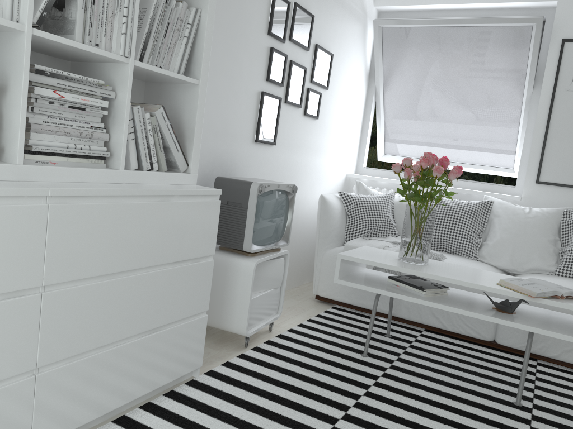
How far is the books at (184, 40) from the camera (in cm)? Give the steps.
Opposite edges: (193, 7), (176, 73)
Real size ≈ 27.9 cm
Apparent size = √((193 - 176)² + (73 - 7)²) = 68 px
Focal length ≈ 500 px
Depth = focal length · real size / apparent size = 500 · 27.9 / 68 = 205.1 cm
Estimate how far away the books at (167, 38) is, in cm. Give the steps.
Opposite edges: (176, 2), (159, 67)
Real size ≈ 26.1 cm
Apparent size = √((176 - 159)² + (67 - 2)²) = 67 px
Depth = focal length · real size / apparent size = 500 · 26.1 / 67 = 194.8 cm
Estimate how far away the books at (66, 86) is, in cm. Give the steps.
Opposite edges: (28, 76), (115, 96)
Real size ≈ 28.9 cm
Apparent size = √((115 - 28)² + (96 - 76)²) = 89 px
Depth = focal length · real size / apparent size = 500 · 28.9 / 89 = 162.4 cm
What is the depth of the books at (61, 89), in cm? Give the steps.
Opposite edges: (28, 83), (102, 98)
Real size ≈ 24.3 cm
Apparent size = √((102 - 28)² + (98 - 83)²) = 76 px
Depth = focal length · real size / apparent size = 500 · 24.3 / 76 = 159.9 cm
